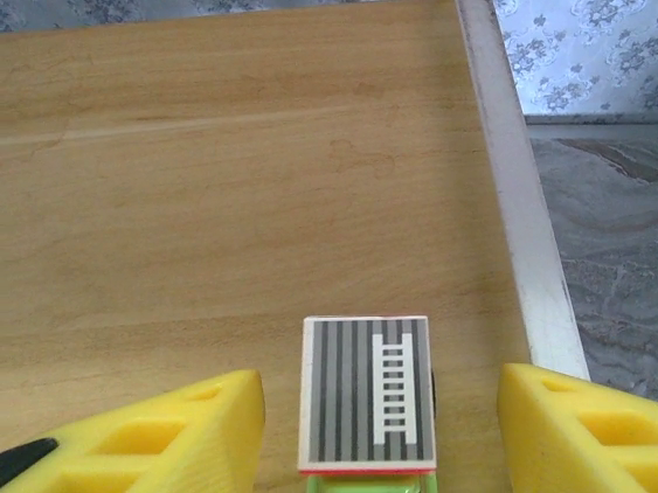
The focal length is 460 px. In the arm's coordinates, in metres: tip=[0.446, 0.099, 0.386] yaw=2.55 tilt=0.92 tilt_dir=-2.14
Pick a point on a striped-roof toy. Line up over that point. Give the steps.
Striped-roof toy: at (368, 390)
Where the gripper would land: (380, 388)
Gap right in the picture ≈ -0.002 m
Gap up in the picture ≈ -0.001 m
Picture right, in the arm's axes = (cos(yaw), sin(yaw)) = (cos(2.55), sin(2.55)) = (-0.830, 0.558)
Picture up, in the arm's axes = (-sin(yaw), cos(yaw)) = (-0.558, -0.830)
Move = gap right · picture right + gap up · picture up = -0.002 · (-0.830, 0.558) + (-0.001) · (-0.558, -0.830) = (0.002, 0.000) m
Goal = tip + move = (0.446, 0.099) + (0.002, 0.000) = (0.448, 0.099) m
Distance to move = √(0.002² + 0.000²) = 0.002 m
Lined up before moving (within 0.02 m)? 0.002 < 0.02, so yes
